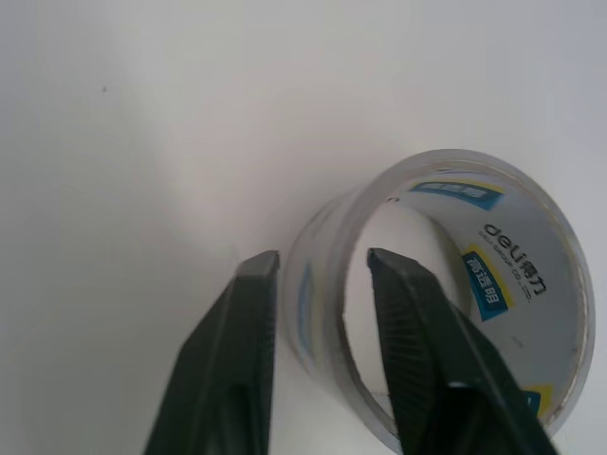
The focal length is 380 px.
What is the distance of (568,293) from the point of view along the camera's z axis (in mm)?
106

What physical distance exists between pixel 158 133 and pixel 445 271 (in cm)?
11.4

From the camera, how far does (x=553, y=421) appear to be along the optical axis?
0.096 m

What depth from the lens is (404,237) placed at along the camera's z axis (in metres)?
0.137

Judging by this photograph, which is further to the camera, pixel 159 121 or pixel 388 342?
pixel 159 121

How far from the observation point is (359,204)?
0.296 feet

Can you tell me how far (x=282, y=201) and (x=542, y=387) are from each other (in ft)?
0.319

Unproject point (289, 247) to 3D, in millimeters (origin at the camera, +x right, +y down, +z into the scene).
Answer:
(-3, 8, 131)

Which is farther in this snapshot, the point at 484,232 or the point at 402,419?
the point at 484,232

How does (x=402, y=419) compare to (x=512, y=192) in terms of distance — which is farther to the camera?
(x=512, y=192)

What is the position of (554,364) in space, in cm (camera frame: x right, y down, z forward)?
(7.3, 4.0, 10.5)

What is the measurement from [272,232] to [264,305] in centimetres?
6.2

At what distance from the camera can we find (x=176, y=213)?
0.123 meters

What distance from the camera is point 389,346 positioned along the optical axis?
8.1 cm

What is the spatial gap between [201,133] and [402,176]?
7.3 cm

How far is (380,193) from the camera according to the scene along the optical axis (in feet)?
0.300

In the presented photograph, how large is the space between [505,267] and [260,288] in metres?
0.092

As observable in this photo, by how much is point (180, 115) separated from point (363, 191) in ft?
0.246

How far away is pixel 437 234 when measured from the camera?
14.0 centimetres

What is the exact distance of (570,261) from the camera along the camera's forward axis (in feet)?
0.345

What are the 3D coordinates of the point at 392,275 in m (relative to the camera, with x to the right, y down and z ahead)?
(0.020, 0.011, 0.081)
